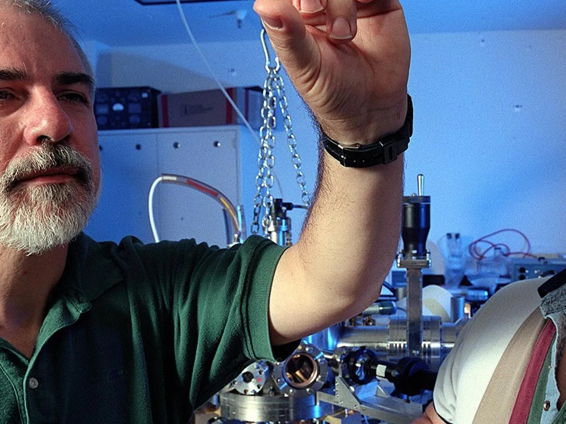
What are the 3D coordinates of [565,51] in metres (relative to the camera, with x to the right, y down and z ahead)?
(1.64, -0.93, 3.81)

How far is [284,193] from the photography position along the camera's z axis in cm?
415

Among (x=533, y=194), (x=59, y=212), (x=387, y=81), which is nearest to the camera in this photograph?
(x=387, y=81)

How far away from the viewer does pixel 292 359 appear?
1311 millimetres

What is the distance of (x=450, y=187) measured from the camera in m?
3.76

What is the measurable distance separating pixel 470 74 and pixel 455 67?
0.09 metres

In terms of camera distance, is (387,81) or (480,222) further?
(480,222)

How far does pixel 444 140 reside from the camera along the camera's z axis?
3.74 m

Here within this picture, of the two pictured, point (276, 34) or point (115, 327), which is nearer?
point (276, 34)

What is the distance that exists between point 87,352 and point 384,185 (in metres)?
0.47

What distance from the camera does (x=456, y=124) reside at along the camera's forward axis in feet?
12.2

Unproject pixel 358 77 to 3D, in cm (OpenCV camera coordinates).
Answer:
(8, -14, 70)

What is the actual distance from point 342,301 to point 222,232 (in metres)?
3.13

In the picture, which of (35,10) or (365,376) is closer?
(35,10)

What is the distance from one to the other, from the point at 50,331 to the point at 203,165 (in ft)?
10.5

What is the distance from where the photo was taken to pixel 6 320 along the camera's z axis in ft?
3.05

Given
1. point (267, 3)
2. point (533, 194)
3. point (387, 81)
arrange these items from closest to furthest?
point (267, 3)
point (387, 81)
point (533, 194)

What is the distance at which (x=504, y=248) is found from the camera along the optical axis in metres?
3.84

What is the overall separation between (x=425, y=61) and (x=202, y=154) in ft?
4.60

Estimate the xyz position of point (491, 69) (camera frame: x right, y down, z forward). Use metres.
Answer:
(1.20, -0.81, 3.79)

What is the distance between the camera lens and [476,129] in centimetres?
374

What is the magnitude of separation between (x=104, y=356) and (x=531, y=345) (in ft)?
2.06

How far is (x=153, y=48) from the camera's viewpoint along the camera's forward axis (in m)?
4.70
